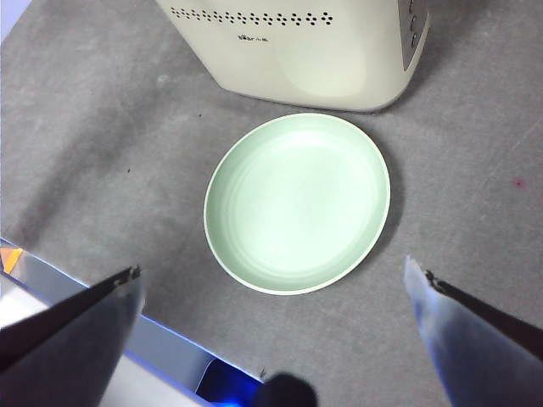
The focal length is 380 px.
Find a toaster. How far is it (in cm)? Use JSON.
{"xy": [338, 54], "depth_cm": 33.2}
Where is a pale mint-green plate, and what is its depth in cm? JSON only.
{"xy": [299, 194], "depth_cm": 40.8}
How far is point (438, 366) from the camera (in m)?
0.114
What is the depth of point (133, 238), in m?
0.468
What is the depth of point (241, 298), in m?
0.393
